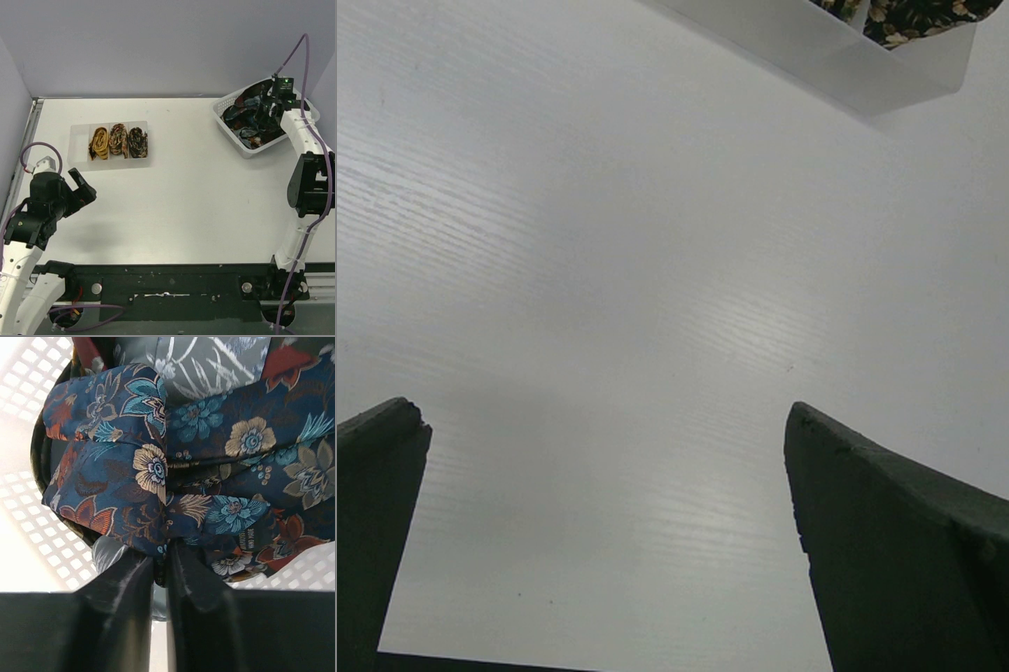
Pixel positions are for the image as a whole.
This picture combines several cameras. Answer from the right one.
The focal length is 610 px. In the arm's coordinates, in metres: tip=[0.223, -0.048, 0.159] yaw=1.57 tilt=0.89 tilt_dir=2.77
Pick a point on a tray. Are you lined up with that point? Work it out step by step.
Tray: pixel (847, 63)
Going straight down, the gripper lands at: (486, 354)
Offset right in the picture ≈ 0.183 m
Offset up in the picture ≈ 0.149 m
Picture right, in the arm's axes = (cos(yaw), sin(yaw)) = (cos(1.57), sin(1.57)) = (0.001, 1.000)
Picture up, in the arm's axes = (-sin(yaw), cos(yaw)) = (-1.000, 0.001)
Move = offset right × picture right + offset up × picture up = 0.183 × (0.001, 1.000) + 0.149 × (-1.000, 0.001) = (-0.149, 0.183) m
Target = tip + move = (0.223, -0.048) + (-0.149, 0.183) = (0.074, 0.135) m
Length of the move = √((-0.149)² + 0.183²) = 0.236 m
Lined up (within 0.02 m)? 0.236 ≥ 0.02, so no
